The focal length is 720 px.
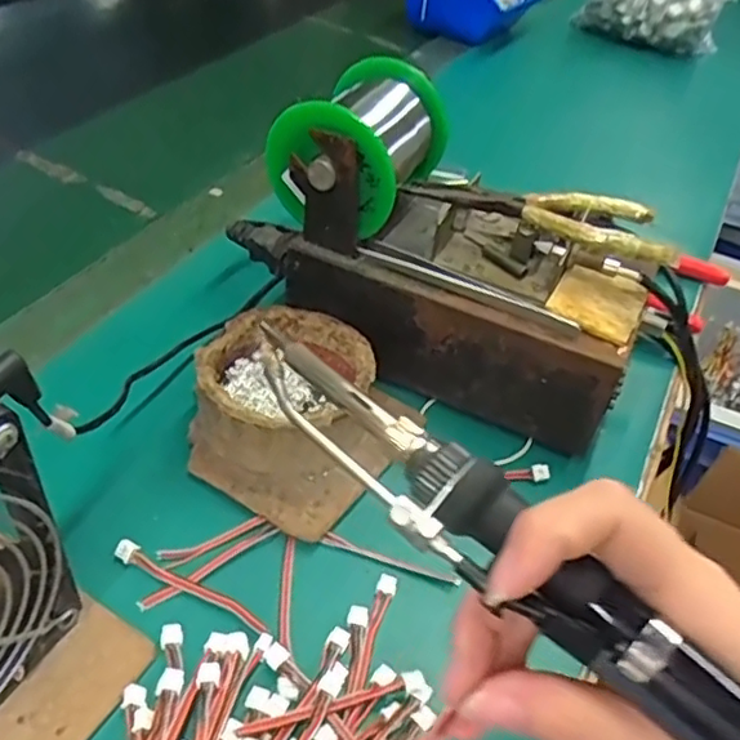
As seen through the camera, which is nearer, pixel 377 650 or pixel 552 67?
pixel 377 650

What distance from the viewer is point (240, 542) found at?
321 millimetres

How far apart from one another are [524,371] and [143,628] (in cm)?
20.6

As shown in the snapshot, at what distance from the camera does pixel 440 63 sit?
88.3 cm

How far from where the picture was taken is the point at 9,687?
0.853 ft

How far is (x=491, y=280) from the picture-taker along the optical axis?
36.6 centimetres

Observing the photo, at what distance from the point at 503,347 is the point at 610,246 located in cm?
7.0

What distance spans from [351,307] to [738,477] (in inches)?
30.07

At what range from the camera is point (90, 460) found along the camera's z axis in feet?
1.14

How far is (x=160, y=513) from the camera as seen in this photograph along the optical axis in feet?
1.08

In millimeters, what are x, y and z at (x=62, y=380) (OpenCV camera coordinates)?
(-173, 6, 406)

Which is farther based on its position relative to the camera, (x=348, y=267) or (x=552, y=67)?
(x=552, y=67)

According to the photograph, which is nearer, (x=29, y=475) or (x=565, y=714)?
(x=565, y=714)

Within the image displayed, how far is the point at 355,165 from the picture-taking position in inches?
13.28

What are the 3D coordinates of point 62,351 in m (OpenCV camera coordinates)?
(-0.177, -0.011, 0.416)

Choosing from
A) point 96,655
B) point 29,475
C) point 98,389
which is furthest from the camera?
point 98,389

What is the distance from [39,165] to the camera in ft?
1.75

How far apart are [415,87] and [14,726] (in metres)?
0.34

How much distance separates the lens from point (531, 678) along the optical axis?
0.631 feet

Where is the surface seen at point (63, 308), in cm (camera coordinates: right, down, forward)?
(-18.2, -3.6, 42.8)

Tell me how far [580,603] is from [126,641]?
182 millimetres

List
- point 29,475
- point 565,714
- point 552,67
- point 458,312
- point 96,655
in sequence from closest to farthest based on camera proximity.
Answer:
1. point 565,714
2. point 29,475
3. point 96,655
4. point 458,312
5. point 552,67

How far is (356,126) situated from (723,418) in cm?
80.8
